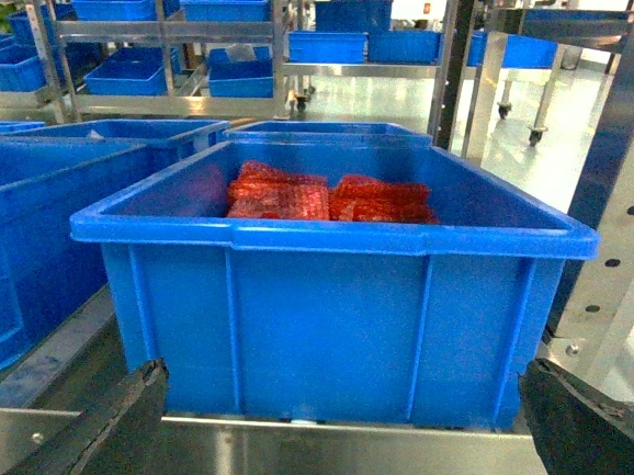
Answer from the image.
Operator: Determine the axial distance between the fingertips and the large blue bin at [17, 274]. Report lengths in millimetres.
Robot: approx. 275 millimetres
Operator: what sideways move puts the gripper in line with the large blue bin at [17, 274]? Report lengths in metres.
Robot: left by 0.279 metres
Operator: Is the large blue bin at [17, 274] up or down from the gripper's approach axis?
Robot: down
